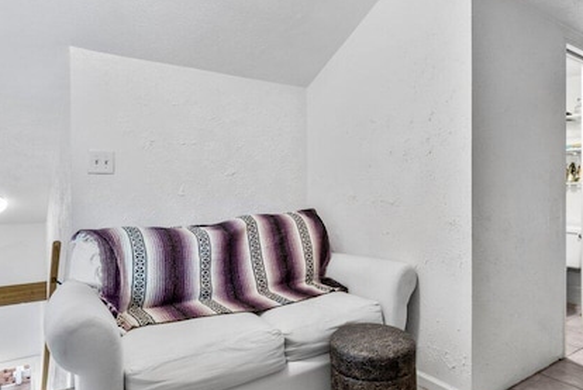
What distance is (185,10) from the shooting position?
213cm

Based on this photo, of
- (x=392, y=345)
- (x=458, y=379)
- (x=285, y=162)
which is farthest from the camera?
(x=285, y=162)

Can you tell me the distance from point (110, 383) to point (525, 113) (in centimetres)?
218

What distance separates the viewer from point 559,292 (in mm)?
2283

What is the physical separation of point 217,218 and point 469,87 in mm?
1611

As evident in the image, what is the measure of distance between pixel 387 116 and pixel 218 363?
4.89 feet

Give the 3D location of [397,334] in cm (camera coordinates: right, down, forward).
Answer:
(45, 58, 172)

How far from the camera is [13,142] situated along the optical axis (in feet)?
8.74

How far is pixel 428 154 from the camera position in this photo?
2.02 m

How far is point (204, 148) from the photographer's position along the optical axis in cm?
255

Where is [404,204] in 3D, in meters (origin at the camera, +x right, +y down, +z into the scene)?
(0.61, 0.05, 2.17)

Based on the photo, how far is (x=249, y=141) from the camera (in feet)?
8.87

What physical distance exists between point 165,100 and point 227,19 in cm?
58

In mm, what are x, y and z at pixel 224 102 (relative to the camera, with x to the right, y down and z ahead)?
(-405, -577, 2612)

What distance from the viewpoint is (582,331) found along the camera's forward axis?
9.04ft

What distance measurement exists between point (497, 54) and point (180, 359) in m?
1.91

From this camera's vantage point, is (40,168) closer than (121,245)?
No

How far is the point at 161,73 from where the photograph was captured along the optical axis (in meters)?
2.42

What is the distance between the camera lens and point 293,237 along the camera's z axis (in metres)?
2.46

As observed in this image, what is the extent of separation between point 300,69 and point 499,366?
2.06 metres

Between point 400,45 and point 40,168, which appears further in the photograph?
point 40,168

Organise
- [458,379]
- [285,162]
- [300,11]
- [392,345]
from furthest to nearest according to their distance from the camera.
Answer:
[285,162]
[300,11]
[458,379]
[392,345]
